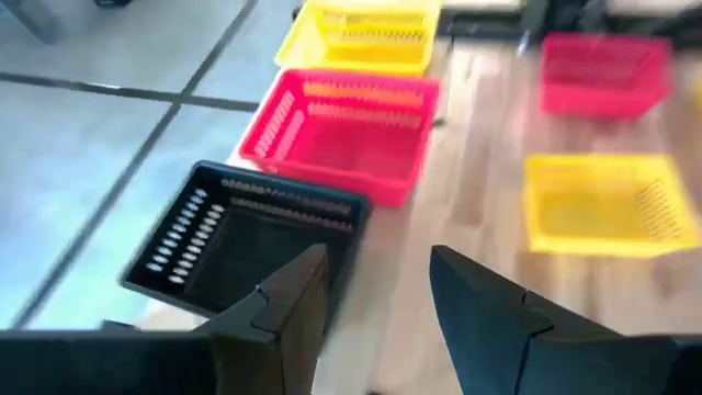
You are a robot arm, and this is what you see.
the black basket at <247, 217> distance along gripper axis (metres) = 0.204
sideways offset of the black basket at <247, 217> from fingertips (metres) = left 0.108
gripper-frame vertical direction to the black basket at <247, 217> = down
